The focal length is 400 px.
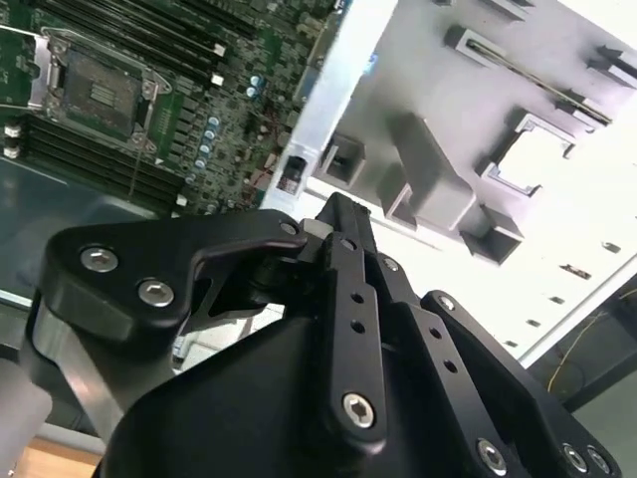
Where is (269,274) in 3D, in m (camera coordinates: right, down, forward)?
(-0.013, 0.010, 0.107)

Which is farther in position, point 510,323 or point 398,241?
point 510,323

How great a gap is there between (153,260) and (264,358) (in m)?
0.029

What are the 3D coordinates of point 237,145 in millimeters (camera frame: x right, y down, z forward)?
(-69, -80, 344)

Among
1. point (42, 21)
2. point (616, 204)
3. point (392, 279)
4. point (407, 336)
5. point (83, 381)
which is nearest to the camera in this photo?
point (83, 381)

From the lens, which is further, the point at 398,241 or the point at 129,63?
the point at 398,241

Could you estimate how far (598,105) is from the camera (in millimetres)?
302

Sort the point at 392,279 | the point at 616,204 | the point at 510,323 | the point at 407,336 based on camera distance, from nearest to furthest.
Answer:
the point at 407,336 < the point at 392,279 < the point at 616,204 < the point at 510,323

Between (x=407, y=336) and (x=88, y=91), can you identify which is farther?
(x=88, y=91)

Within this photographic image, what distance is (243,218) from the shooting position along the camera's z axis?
0.107 meters

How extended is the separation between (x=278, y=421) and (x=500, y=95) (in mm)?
337

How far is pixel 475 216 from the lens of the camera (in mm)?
384

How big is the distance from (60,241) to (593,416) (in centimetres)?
224.6

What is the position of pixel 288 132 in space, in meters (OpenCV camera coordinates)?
(-0.024, -0.085, 0.321)

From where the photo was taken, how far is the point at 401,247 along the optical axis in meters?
0.413

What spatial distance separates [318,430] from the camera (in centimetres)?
6.0

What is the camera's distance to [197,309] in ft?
0.313

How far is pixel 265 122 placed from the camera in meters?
0.331

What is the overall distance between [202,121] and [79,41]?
4.22 inches

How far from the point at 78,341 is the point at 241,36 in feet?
0.937

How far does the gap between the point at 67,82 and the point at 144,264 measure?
321 millimetres

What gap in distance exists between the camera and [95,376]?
0.214 ft

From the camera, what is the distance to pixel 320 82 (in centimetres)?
16.9
